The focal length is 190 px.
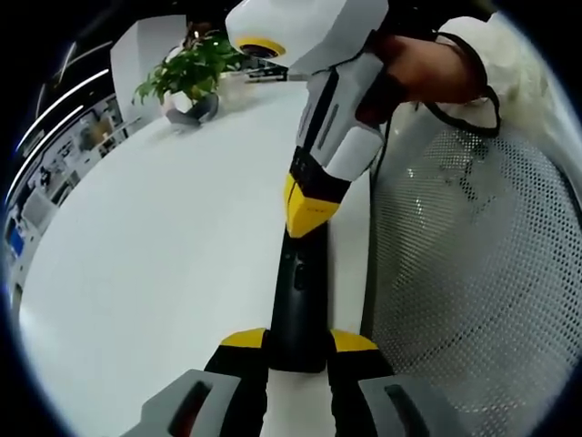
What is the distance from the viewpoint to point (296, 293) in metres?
0.13

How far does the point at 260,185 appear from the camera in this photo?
0.762 ft

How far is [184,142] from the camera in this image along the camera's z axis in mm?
362

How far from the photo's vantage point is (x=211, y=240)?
178 millimetres

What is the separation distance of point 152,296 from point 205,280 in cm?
6.3

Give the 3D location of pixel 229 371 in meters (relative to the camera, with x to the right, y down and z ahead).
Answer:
(-0.029, 0.055, 0.059)

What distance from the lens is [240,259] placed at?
0.16 meters

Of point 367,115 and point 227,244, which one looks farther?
point 227,244

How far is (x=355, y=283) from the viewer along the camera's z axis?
14.8 centimetres

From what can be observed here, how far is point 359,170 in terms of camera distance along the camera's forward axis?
93 millimetres

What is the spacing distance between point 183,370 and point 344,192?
0.17 meters

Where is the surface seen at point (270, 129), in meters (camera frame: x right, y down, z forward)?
(-0.065, -0.222, 0.362)

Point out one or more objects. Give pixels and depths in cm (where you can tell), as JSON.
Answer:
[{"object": "long black remote control", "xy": [297, 281], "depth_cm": 13.4}, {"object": "potted plant", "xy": [191, 78]}]

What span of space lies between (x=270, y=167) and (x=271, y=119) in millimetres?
243

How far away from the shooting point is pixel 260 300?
0.14 metres

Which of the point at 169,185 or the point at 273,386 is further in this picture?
the point at 169,185

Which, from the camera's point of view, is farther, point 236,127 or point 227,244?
point 236,127

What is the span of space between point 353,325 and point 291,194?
0.10 m
